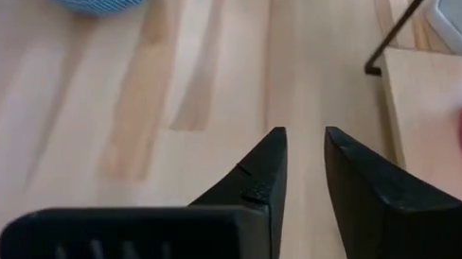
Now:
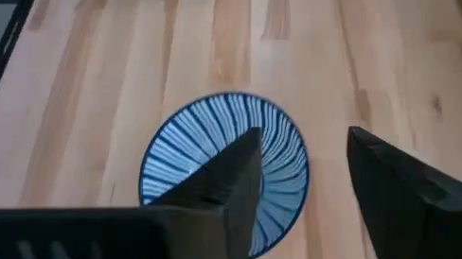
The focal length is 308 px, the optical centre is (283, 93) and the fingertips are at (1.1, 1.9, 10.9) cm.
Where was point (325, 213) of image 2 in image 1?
out of view
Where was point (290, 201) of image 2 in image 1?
out of view
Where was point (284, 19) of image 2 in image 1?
[204, 106]
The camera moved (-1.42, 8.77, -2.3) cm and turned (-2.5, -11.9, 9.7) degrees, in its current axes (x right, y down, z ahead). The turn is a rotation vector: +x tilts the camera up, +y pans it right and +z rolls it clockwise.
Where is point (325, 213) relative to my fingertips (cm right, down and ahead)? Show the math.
In image 1: out of view, so can't triangulate
Estimated depth: about 23.9 cm
Right of the camera = (x - centre x) * depth / focal length = (325 - 283) * 23.9 / 308 = 3.3 cm
Down from the camera = (y - centre y) * depth / focal length = (213 - 93) * 23.9 / 308 = 9.3 cm
Offset = (right, down, depth) - fingertips = (3.3, 9.3, 23.9) - (1.1, 1.9, 10.9) = (2.2, 7.4, 13.0) cm
Would closing now pinch that exact spot? no
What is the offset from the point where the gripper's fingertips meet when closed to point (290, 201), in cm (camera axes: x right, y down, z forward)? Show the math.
In image 1: out of view, so can't triangulate
Estimated depth: about 20.6 cm
Right of the camera = (x - centre x) * depth / focal length = (290 - 283) * 20.6 / 308 = 0.5 cm
Down from the camera = (y - centre y) * depth / focal length = (201 - 93) * 20.6 / 308 = 7.2 cm
Offset = (right, down, depth) - fingertips = (0.5, 7.2, 20.6) - (1.1, 1.9, 10.9) = (-0.6, 5.3, 9.7) cm
Would closing now pinch that exact spot? no
